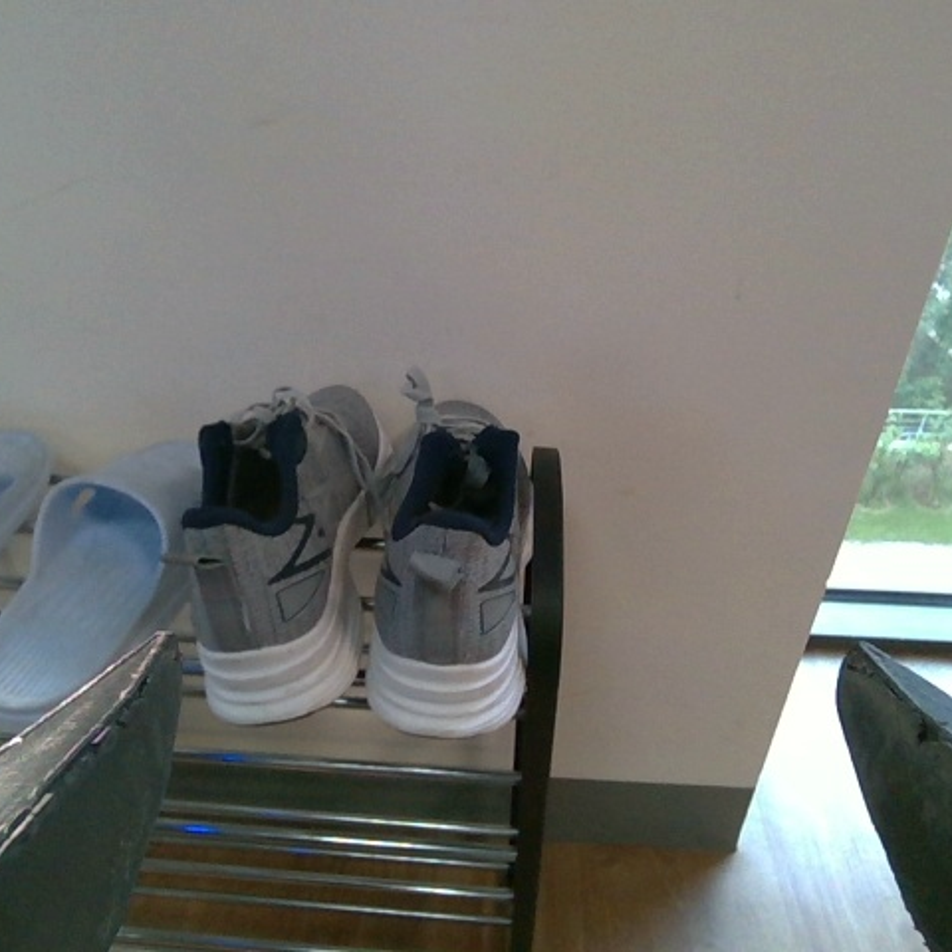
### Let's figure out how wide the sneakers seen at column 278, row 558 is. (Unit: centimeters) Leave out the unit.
8.9

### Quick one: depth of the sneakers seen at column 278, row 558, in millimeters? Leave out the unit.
393

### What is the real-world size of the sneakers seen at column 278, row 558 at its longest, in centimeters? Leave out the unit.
19.2

